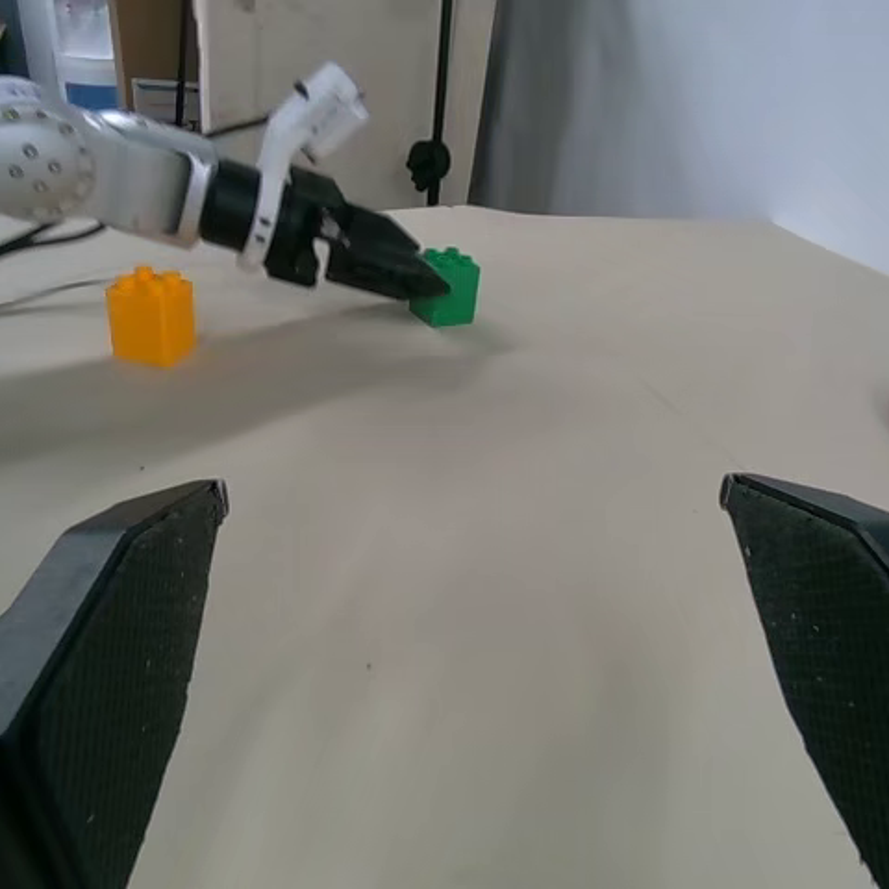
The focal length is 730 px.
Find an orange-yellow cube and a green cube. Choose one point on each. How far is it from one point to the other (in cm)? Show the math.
Orange-yellow cube: pixel (152, 315), depth ≈ 35.5 cm
Green cube: pixel (456, 297), depth ≈ 45.0 cm
Difference in the image plane ≈ 15.2 cm
Depth difference = 45.0 − 35.5 = 9.5 cm
Total distance = √(difference in the image plane² + depth difference²) = √(15.2² + 9.5²) = 17.9 cm
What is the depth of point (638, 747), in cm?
21.0
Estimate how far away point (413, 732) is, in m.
0.21
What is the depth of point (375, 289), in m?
0.43
